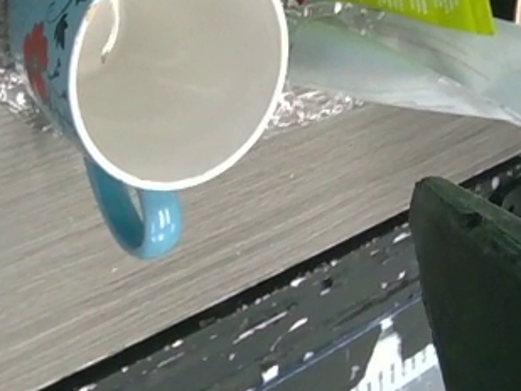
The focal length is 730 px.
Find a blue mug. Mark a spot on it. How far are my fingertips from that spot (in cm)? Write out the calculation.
Where the fingertips would meet: pixel (191, 181), depth ~ 14.9 cm
Blue mug: pixel (147, 29), depth ~ 31.0 cm
Forward = object depth - fingertip depth = 31.0 - 14.9 = 16.1 cm
Right of the fingertips ~ -2.1 cm
Down from the fingertips ~ -4.5 cm
Straight-line distance = sqrt(forward**2 + right**2 + down**2) = sqrt(16.1**2 + (-2.1)**2 + (-4.5)**2) = 16.8 cm
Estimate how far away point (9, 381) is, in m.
0.348
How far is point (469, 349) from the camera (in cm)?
11.4
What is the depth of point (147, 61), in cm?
30.4
